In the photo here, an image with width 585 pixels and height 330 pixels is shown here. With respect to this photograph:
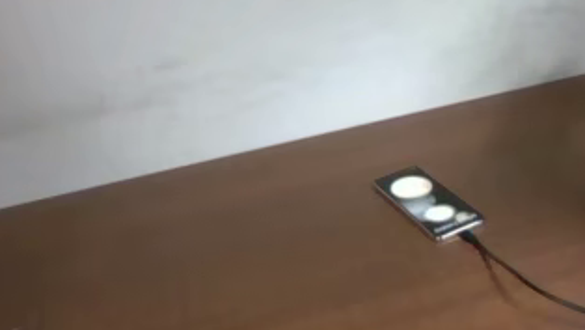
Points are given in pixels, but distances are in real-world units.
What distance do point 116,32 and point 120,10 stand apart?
3.3 cm

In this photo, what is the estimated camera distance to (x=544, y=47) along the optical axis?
1.028 metres

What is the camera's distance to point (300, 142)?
1.003 meters

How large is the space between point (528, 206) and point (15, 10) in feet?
2.392

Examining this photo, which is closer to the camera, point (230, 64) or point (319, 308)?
point (319, 308)

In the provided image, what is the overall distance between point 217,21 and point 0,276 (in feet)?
1.488

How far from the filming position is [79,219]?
0.901 meters

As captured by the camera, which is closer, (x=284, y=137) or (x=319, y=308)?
(x=319, y=308)

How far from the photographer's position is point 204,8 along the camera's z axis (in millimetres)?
896

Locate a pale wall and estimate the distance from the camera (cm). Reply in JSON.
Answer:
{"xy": [209, 32], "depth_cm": 91.2}

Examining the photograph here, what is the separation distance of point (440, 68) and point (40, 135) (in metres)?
0.641

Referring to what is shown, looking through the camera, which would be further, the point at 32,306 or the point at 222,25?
the point at 222,25

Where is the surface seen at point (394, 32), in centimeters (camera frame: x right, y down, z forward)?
(16.4, -21.3, 96.5)

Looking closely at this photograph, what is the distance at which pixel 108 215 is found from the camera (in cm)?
89.2

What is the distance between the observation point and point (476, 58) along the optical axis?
39.85 inches

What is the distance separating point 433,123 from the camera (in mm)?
987

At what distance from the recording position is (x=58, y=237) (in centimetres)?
86.2

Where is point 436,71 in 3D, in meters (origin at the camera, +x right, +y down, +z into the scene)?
(0.245, -0.158, 1.009)
